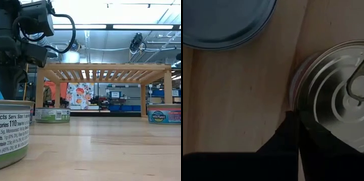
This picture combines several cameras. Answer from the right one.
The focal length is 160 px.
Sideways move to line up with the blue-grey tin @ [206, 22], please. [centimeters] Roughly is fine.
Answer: Estimate: 5 centimeters left.
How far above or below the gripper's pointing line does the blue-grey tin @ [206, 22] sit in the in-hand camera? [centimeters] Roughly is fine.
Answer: Shift 6 centimeters up to line up.
